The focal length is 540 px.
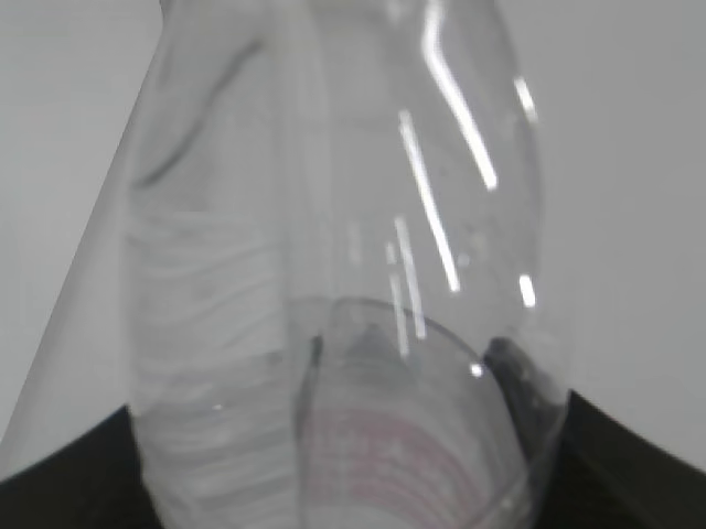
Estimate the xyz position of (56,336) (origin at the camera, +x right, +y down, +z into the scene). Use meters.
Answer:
(-0.294, 0.090, 0.538)

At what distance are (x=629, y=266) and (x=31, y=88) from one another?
1.783 feet

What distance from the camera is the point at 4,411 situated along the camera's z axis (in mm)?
497

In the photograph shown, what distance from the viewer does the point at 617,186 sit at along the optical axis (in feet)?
1.258

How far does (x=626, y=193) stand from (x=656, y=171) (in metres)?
0.024

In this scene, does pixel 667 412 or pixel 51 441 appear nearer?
pixel 667 412

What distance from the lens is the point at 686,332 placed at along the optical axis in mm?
355

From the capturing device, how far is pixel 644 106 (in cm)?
37.9

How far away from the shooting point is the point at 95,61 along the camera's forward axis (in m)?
0.552

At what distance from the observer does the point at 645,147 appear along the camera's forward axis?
1.235ft

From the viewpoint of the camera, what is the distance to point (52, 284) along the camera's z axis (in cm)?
55.4

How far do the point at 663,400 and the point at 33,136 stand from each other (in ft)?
1.883

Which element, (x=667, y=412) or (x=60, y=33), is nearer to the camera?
(x=667, y=412)

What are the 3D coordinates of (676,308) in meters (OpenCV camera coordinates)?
(0.212, 0.042, 0.360)

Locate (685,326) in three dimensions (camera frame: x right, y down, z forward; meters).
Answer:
(0.215, 0.053, 0.355)

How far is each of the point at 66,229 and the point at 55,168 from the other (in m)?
0.065

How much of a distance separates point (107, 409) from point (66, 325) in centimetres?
10.2

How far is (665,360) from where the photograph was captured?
359 mm

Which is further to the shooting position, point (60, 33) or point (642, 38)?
point (60, 33)

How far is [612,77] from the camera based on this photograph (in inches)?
15.28

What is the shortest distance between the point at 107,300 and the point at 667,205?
50.3 cm
